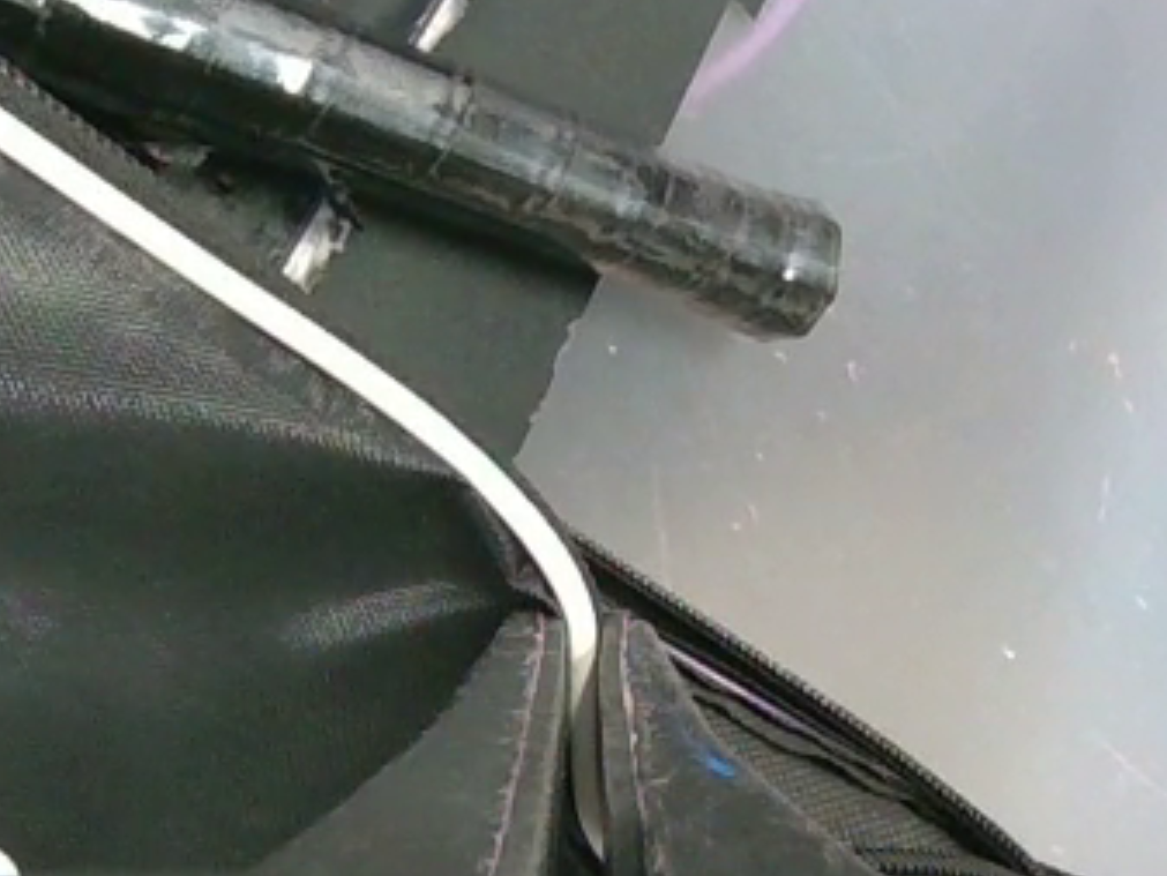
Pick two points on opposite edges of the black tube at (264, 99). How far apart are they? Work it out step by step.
True size ≈ 2.4 cm
Opposite edges: (242, 155), (300, 10)
Size in pixels = √((300 - 242)² + (155 - 10)²) = 156 px
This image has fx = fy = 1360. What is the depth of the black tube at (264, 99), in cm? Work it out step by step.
Depth = focal length · true size / size in pixels = 1360 · 2.4 / 156 = 20.9 cm
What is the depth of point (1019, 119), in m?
0.38
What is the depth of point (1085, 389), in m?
0.39
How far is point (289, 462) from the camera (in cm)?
13.8
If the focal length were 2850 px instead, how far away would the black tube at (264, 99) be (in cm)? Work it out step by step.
Depth = focal length · true size / size in pixels = 2850 · 2.4 / 156 = 43.8 cm
